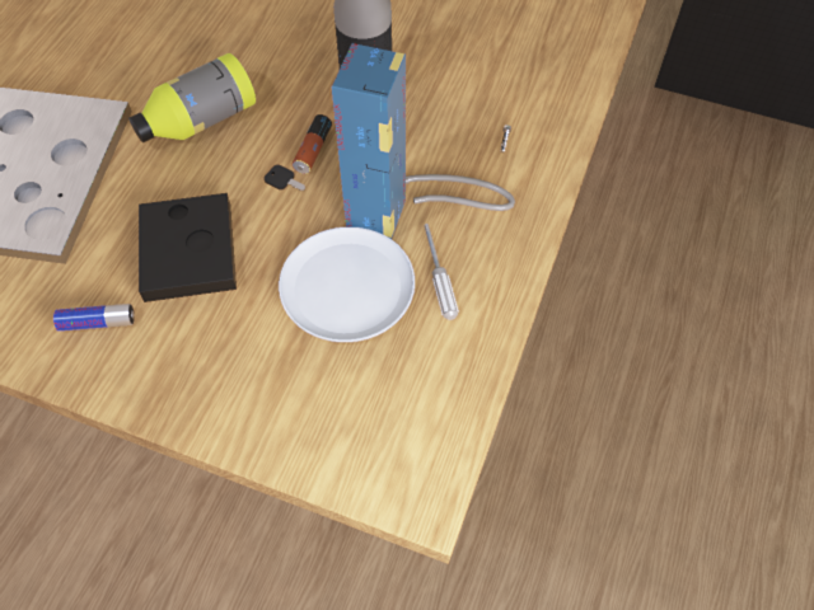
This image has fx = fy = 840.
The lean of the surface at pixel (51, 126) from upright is 90 deg.
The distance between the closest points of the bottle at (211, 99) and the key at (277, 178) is 8.0 cm.
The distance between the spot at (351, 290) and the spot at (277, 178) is 16.4 cm.
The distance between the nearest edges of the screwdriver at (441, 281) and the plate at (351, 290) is 1.8 cm.
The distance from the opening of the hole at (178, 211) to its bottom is 0.5 cm.
